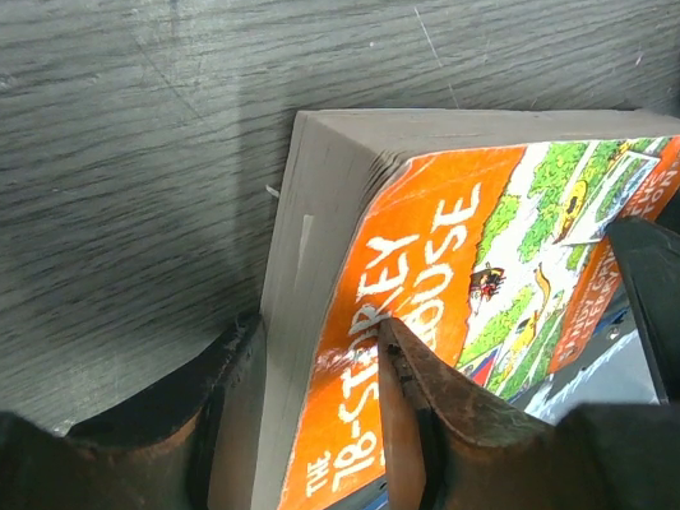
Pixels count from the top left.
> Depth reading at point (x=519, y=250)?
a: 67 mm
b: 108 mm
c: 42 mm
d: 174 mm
d: 174 mm
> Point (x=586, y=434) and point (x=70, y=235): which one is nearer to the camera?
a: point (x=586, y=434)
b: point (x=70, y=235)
a: point (x=586, y=434)
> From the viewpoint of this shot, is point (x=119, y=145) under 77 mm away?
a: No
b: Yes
a: No
